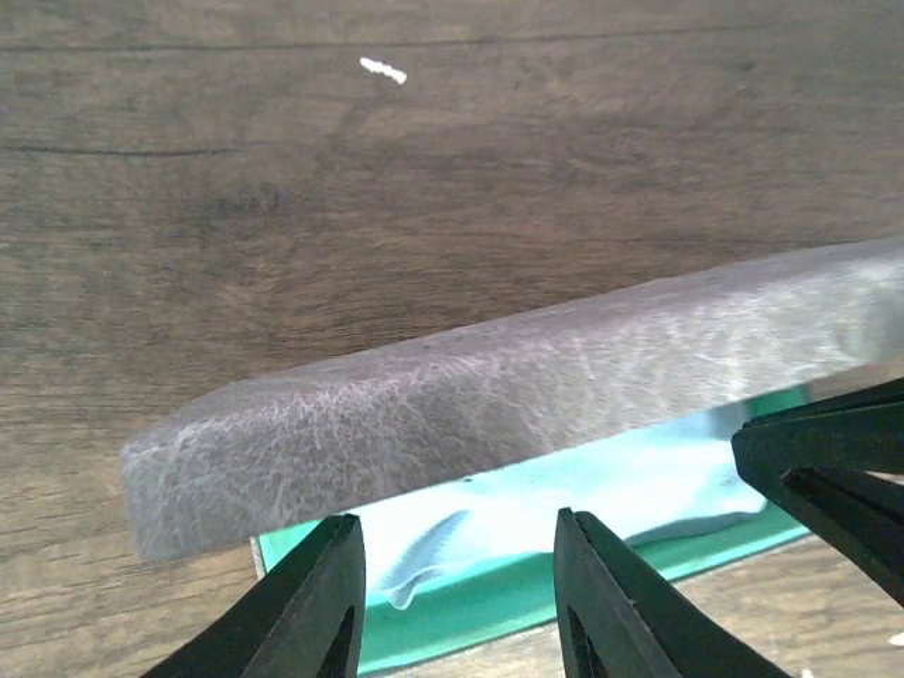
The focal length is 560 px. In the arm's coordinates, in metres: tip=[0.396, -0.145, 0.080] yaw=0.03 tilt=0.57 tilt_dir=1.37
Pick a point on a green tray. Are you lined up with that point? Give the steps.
Green tray: at (514, 595)
Going straight down, the gripper lands at: (431, 495)
Gap right in the picture ≈ 0.023 m
Gap up in the picture ≈ -0.028 m
Picture right, in the arm's axes = (cos(yaw), sin(yaw)) = (cos(0.03), sin(0.03)) = (1.000, 0.030)
Picture up, in the arm's axes = (-sin(yaw), cos(yaw)) = (-0.030, 1.000)
Move = gap right · picture right + gap up · picture up = 0.023 · (1.000, 0.030) + (-0.028) · (-0.030, 1.000) = (0.024, -0.027) m
New position = tip + move = (0.396, -0.145) + (0.024, -0.027) = (0.420, -0.172) m
Length of the move = √(0.024² + (-0.027)²) = 0.036 m
Lined up (within 0.02 m)? 0.036 ≥ 0.02, so no
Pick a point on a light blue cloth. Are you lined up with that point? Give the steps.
Light blue cloth: at (593, 488)
Going straight down, the gripper lands at: (431, 495)
Gap right in the picture ≈ 0.048 m
Gap up in the picture ≈ 0.000 m
Picture right, in the arm's axes = (cos(yaw), sin(yaw)) = (cos(0.03), sin(0.03)) = (1.000, 0.030)
Picture up, in the arm's axes = (-sin(yaw), cos(yaw)) = (-0.030, 1.000)
Move = gap right · picture right + gap up · picture up = 0.048 · (1.000, 0.030) + 0.000 · (-0.030, 1.000) = (0.048, 0.001) m
New position = tip + move = (0.396, -0.145) + (0.048, 0.001) = (0.444, -0.144) m
Length of the move = √(0.048² + 0.001²) = 0.048 m
Lined up (within 0.02 m)? 0.048 ≥ 0.02, so no
